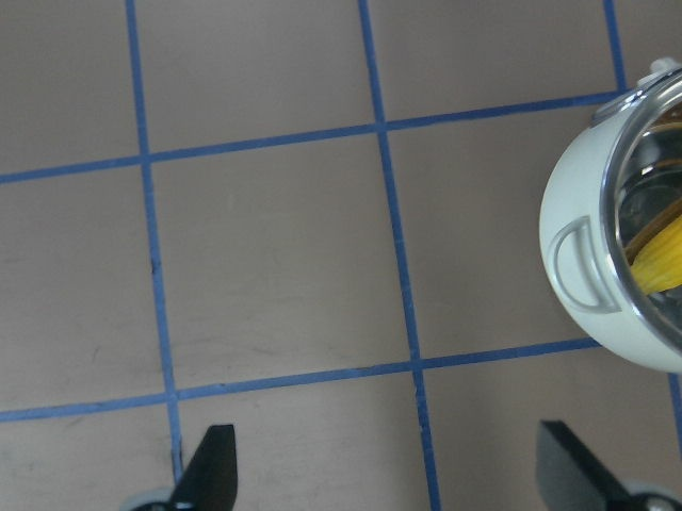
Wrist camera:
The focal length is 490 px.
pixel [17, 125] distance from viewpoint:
49.4 centimetres
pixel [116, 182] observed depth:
48.7 centimetres
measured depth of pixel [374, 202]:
48.1 centimetres
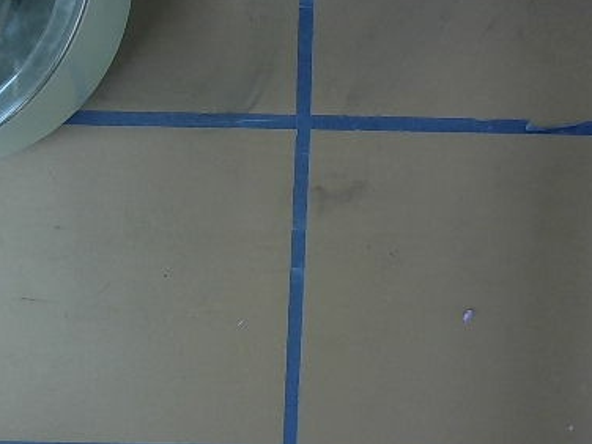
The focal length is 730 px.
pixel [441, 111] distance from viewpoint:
50.0 centimetres
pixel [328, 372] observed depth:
52.3 centimetres
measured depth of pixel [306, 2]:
48.0 centimetres
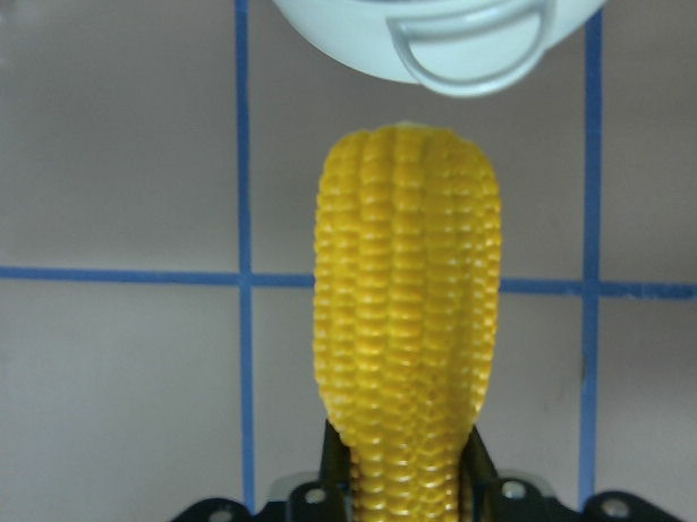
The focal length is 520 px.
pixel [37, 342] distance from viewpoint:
41.3 centimetres
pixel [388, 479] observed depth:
12.4 centimetres
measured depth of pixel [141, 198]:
38.6 centimetres
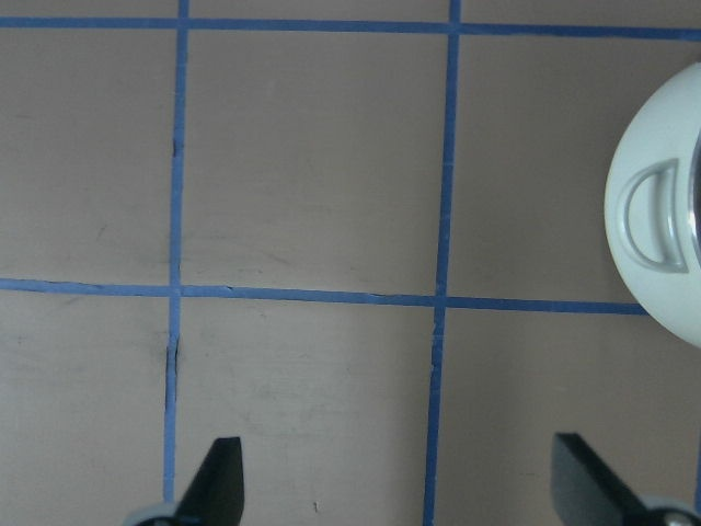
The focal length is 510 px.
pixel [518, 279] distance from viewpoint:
44.2 centimetres
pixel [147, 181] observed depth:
45.2 centimetres
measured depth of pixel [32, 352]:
46.4 centimetres
